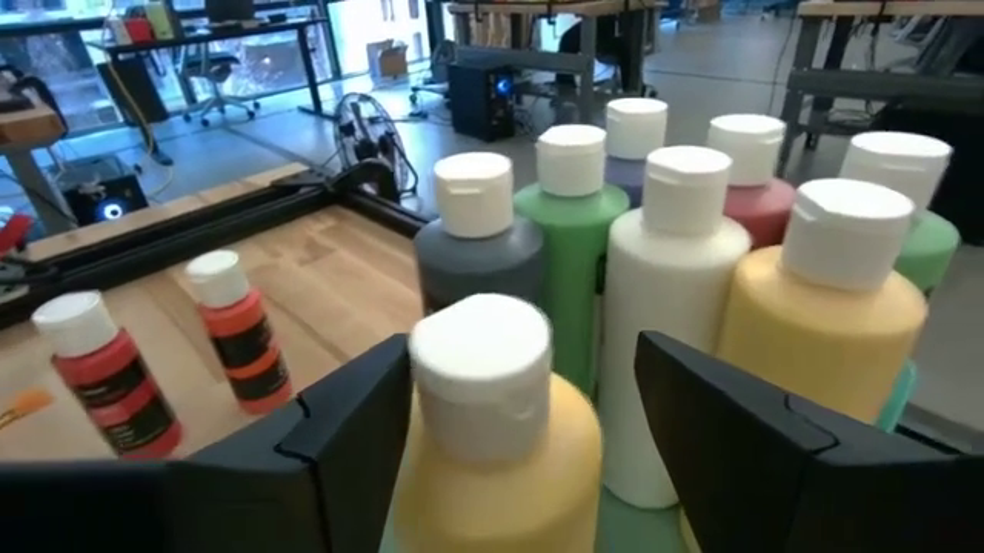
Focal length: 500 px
Going from the white cap seen at column 480, row 343 to the yellow bottle seen at column 500, row 476 in camera left/right, up/down and forward/back terms: 0.4 centimetres to the right, 2.6 centimetres down and 0.2 centimetres forward.
To get to the spot where the white cap seen at column 480, row 343 is, the small paint bottle seen at column 97, row 360 should go, by the camera's axes, 18.9 centimetres to the right, 3.0 centimetres up and 14.8 centimetres back.
